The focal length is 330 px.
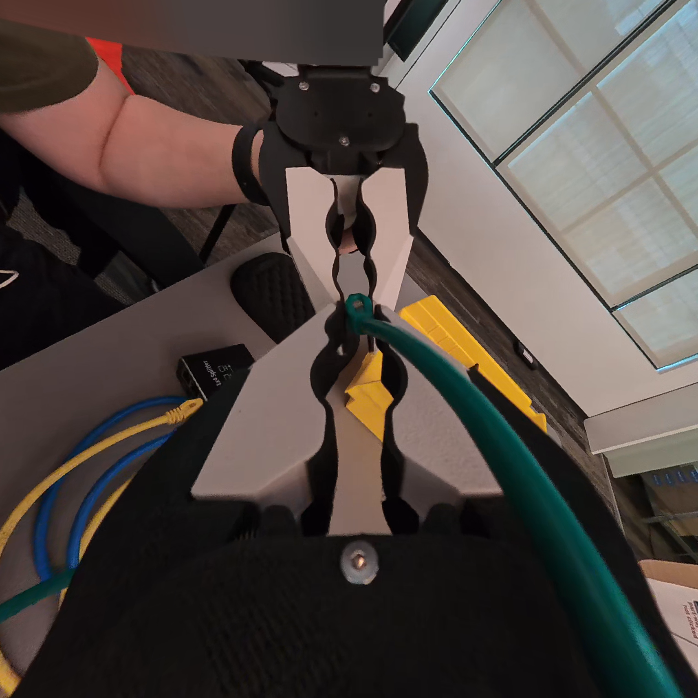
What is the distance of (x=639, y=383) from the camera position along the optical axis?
9.155 ft

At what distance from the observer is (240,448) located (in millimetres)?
75

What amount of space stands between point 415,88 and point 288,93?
2.730 m

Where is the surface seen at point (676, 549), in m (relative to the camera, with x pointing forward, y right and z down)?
(2.988, 3.036, 1.849)

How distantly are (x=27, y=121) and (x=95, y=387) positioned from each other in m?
0.251

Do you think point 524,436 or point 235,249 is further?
point 235,249

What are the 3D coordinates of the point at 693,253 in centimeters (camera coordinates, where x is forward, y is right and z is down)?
(221.2, 248.2, -69.3)

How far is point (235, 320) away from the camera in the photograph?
1.266 feet

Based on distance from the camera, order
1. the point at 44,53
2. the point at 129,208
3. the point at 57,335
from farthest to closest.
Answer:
1. the point at 129,208
2. the point at 57,335
3. the point at 44,53

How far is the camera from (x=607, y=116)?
1.995 metres

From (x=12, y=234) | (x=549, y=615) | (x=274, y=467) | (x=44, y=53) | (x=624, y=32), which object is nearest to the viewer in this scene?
(x=549, y=615)

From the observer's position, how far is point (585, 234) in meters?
2.395

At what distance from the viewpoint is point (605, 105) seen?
196.9 centimetres

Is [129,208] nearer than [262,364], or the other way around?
[262,364]

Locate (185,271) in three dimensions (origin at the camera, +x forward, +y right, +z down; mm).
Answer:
(497, -243, -117)

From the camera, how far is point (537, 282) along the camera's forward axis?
2649mm

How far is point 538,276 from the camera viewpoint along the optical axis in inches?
103.24

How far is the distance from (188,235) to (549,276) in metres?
2.615

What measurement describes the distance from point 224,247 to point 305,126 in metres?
1.377

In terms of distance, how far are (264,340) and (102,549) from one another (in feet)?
1.136

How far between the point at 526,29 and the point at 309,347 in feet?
9.568

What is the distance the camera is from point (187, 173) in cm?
31.8

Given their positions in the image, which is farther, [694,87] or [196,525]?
[694,87]
